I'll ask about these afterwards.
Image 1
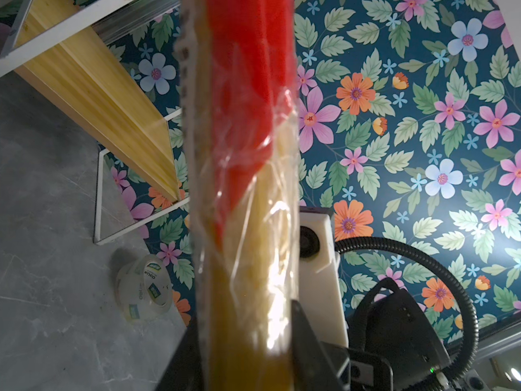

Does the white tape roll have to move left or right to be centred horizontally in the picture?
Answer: right
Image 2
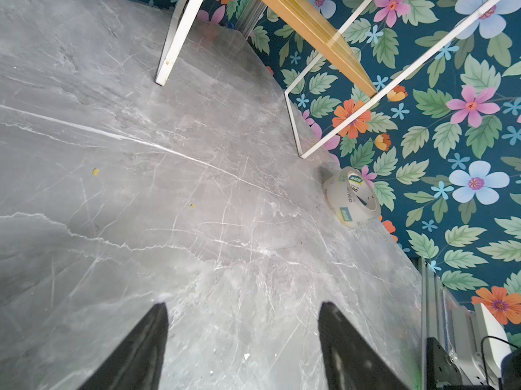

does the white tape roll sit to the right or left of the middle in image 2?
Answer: right
